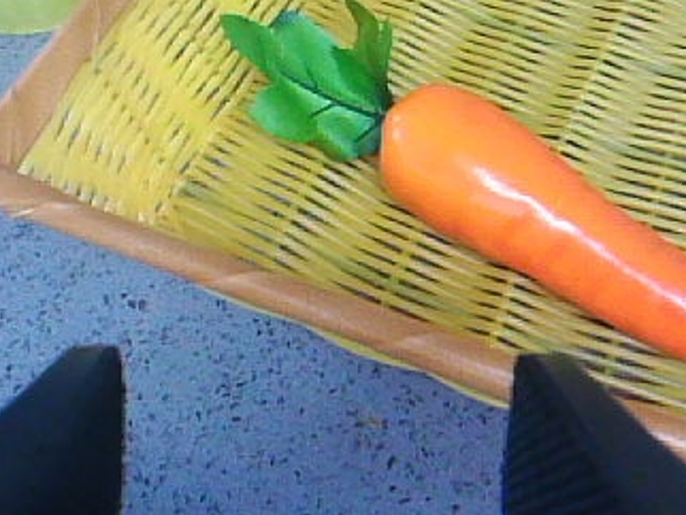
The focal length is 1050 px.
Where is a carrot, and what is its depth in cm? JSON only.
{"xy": [467, 169], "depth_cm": 30.7}
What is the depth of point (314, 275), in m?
0.321
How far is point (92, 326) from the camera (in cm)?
32.4
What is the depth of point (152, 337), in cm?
32.2
